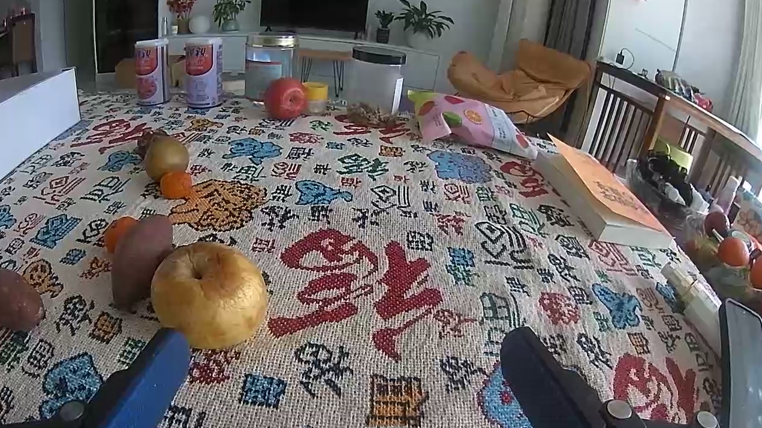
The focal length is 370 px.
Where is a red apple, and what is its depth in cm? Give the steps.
Position in the image: (285, 99)
Edges: (264, 98), (306, 98)
Apparent span = 306 − 264 = 42 px
Actual span ≈ 6.3 cm
Depth = focal length × actual span ÷ apparent span = 370 × 6.3 ÷ 42 = 55.5 cm
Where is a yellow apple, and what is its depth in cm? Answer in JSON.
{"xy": [208, 294], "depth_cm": 17.8}
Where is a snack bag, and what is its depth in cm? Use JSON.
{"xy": [478, 123], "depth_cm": 50.9}
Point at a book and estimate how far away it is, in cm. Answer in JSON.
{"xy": [614, 215], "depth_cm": 33.9}
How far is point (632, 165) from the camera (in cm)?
65.5
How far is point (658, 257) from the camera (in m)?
0.329
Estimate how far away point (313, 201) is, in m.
0.356
